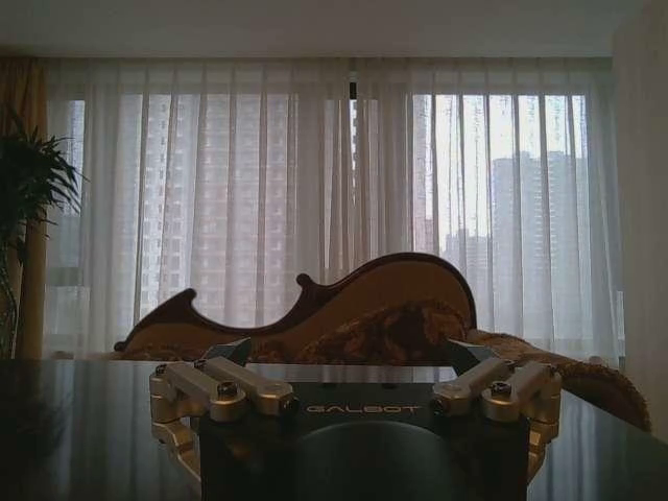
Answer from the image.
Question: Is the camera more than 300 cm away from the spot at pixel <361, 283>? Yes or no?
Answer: no

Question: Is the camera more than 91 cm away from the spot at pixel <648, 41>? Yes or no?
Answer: yes

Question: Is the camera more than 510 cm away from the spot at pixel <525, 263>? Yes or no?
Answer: no

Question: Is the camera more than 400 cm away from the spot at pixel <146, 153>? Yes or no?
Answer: no

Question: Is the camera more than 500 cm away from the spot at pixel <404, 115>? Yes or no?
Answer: no

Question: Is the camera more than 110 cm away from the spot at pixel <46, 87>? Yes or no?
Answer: yes

